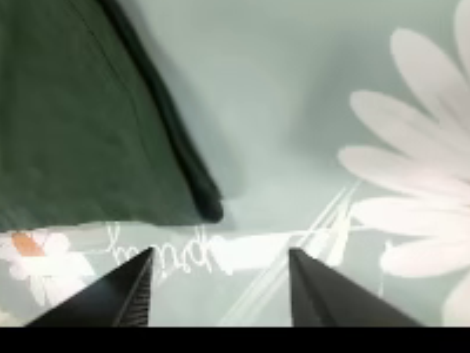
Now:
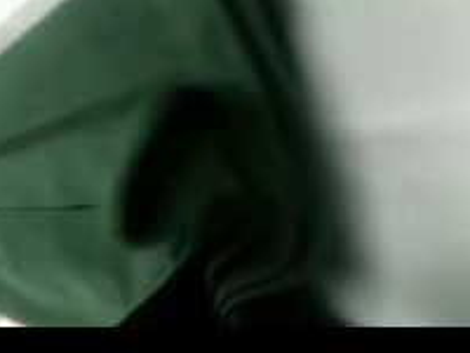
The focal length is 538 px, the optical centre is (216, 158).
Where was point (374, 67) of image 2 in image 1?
out of view
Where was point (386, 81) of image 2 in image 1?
out of view
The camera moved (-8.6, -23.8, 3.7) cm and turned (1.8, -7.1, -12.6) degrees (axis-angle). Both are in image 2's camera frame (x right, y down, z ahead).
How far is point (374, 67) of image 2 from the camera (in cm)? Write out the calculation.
In image 1: out of view, so can't triangulate
Depth by eye ≈ 12.4 cm
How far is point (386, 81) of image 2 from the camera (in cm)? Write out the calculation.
In image 1: out of view, so can't triangulate
Depth by eye ≈ 12.3 cm
